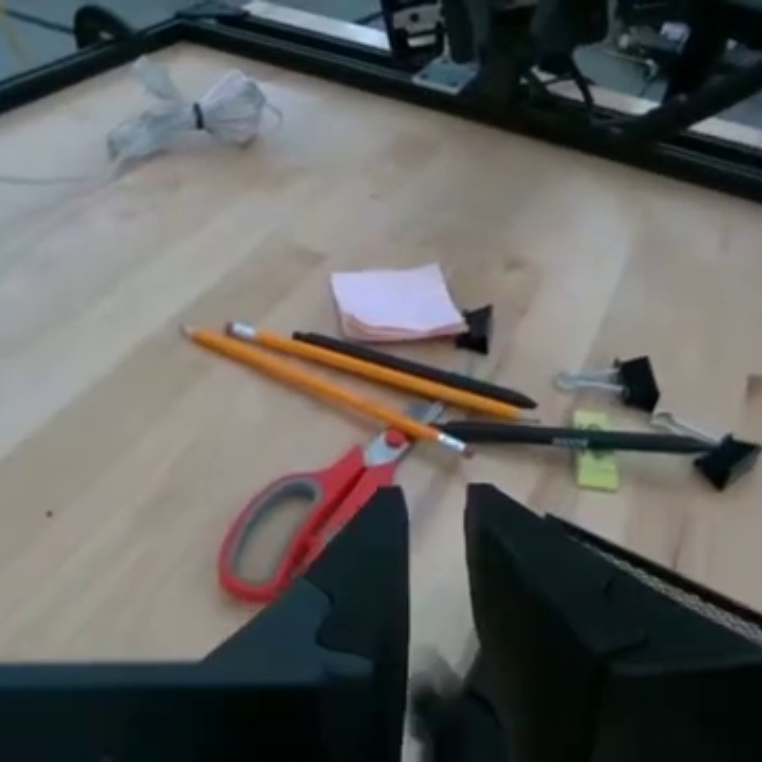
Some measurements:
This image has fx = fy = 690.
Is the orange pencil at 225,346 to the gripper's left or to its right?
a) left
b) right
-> a)
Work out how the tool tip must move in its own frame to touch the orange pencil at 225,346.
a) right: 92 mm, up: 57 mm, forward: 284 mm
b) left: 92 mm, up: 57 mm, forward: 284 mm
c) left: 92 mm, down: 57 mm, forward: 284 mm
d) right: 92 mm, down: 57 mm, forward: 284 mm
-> c)
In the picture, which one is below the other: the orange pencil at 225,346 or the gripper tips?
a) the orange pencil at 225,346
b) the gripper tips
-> b)
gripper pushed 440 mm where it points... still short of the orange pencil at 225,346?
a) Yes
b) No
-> b)
